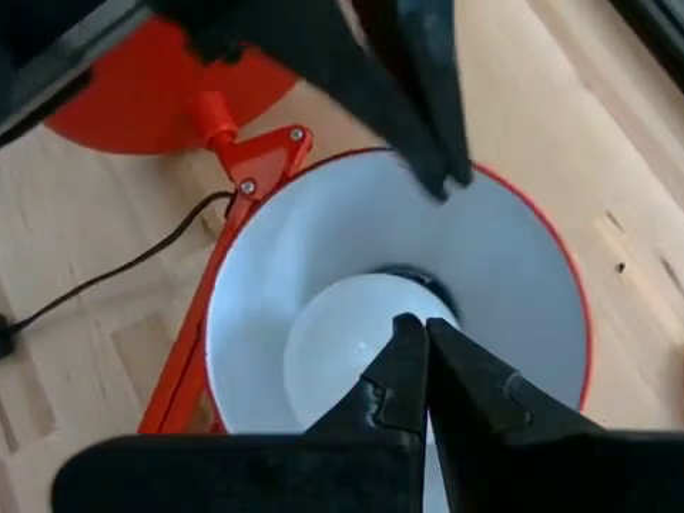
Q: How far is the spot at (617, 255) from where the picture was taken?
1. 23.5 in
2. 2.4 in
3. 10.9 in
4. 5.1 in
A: 3. 10.9 in
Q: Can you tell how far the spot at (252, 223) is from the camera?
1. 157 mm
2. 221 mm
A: 1. 157 mm
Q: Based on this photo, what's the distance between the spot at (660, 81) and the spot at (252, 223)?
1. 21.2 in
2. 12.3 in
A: 2. 12.3 in
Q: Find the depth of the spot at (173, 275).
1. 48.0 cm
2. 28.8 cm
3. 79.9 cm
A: 2. 28.8 cm
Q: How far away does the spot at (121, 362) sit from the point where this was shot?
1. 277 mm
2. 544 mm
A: 1. 277 mm
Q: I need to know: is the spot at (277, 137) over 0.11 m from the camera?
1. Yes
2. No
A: 1. Yes
